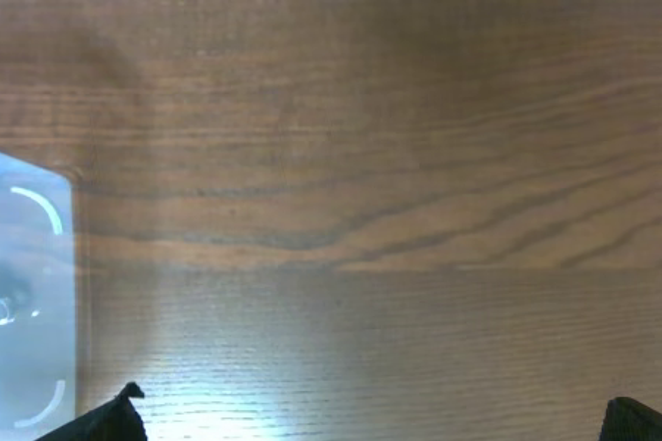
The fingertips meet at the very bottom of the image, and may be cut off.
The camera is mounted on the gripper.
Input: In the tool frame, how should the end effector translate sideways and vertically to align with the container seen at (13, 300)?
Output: left by 0.217 m and down by 0.070 m
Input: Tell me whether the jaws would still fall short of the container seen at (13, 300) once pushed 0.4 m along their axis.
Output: no
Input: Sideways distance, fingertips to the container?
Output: left by 0.217 m
